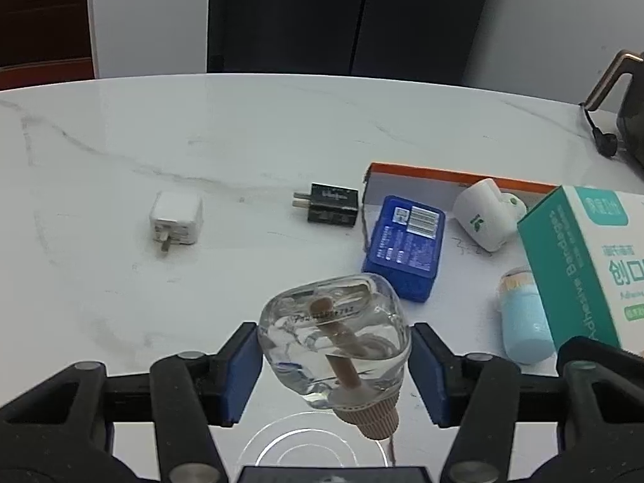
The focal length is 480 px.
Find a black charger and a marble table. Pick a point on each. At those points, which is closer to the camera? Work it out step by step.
Black charger: pixel (331, 204), depth ≈ 42.5 cm
Marble table: pixel (20, 237), depth ≈ 36.6 cm
Comparison: 36.6 < 42.5
Closer: marble table
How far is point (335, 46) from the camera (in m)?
1.400
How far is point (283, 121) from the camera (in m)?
0.554
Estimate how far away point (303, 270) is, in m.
0.393
